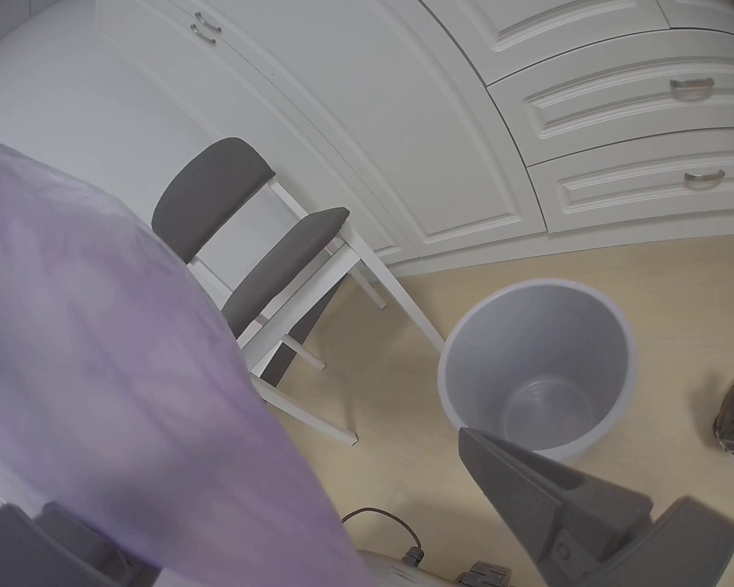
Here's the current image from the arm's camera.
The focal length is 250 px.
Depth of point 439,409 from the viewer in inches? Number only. 20.1
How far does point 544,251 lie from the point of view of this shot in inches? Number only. 23.1
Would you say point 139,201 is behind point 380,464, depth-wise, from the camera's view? Yes
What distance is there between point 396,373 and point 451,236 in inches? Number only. 16.7
